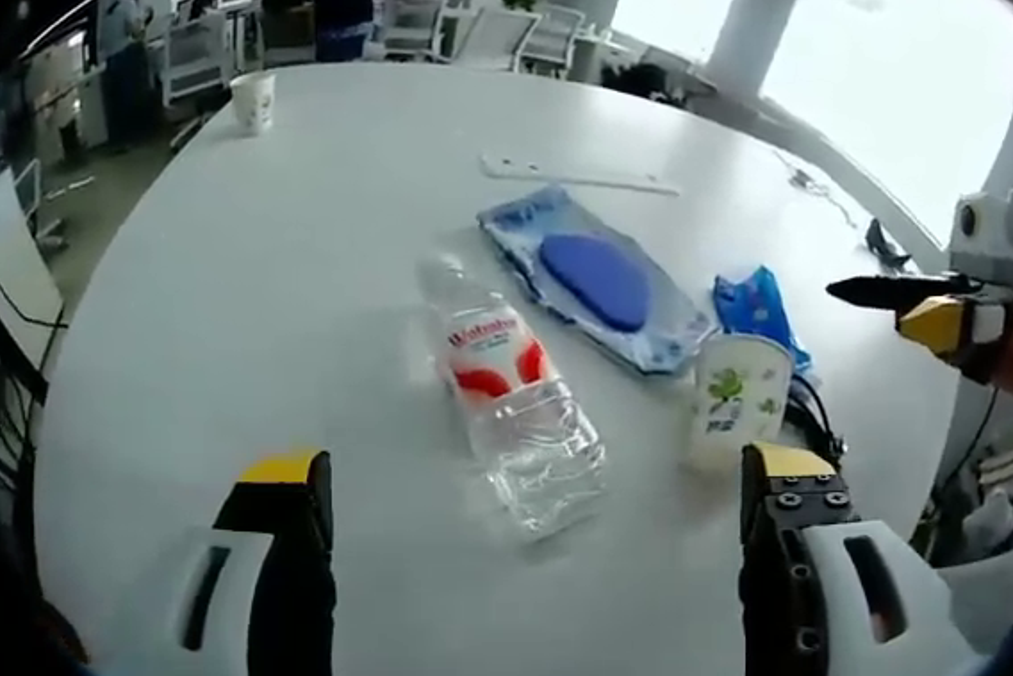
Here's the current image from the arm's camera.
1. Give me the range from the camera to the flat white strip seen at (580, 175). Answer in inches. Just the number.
18.6
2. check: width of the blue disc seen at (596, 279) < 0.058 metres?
no
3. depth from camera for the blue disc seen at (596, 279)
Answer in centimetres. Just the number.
30.8
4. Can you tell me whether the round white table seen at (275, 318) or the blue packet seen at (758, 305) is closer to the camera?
round white table
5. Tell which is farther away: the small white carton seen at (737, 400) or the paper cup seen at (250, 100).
paper cup
